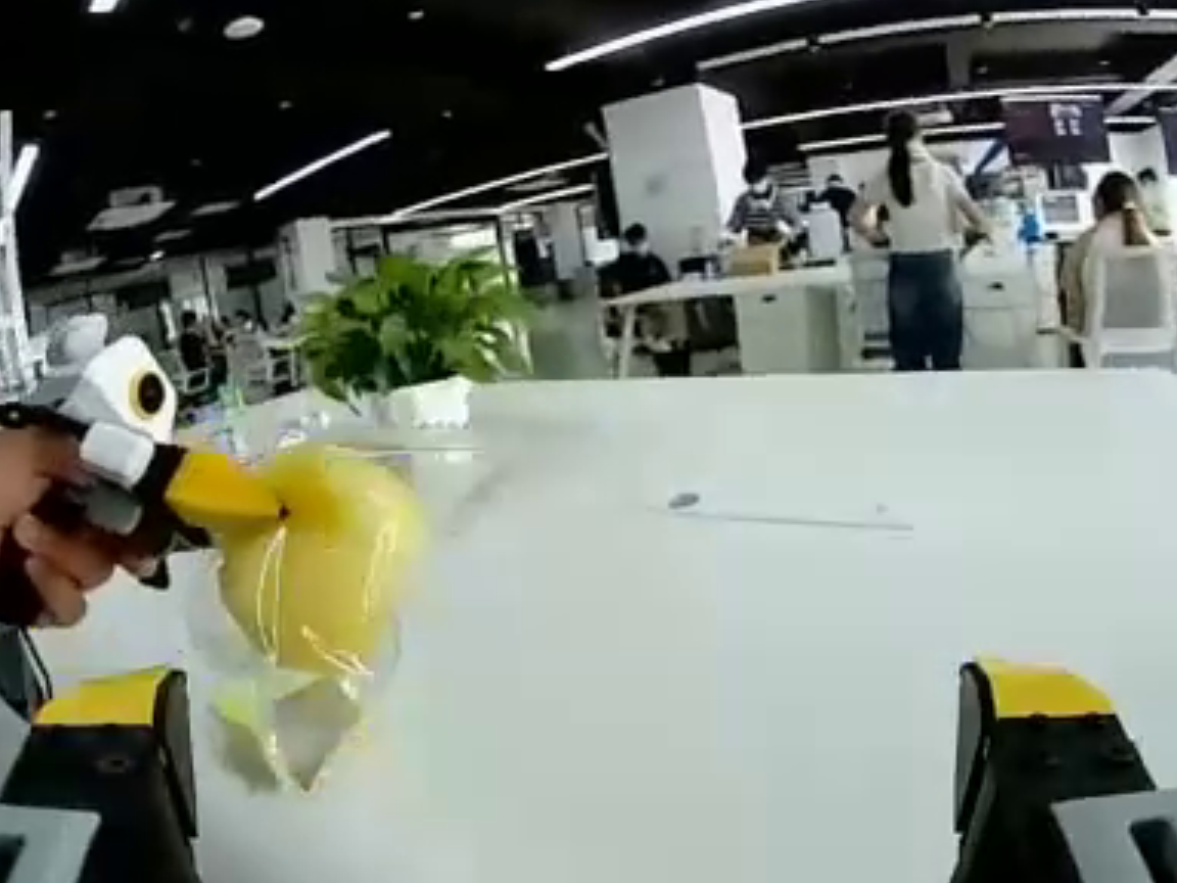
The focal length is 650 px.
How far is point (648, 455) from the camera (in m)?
0.884
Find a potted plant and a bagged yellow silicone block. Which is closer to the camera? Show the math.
Potted plant: pixel (418, 329), depth ≈ 90.6 cm
Bagged yellow silicone block: pixel (308, 587), depth ≈ 20.5 cm
Depths: 20.5 < 90.6
Closer to the camera: bagged yellow silicone block
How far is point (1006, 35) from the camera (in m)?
3.710
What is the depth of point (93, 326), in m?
0.284
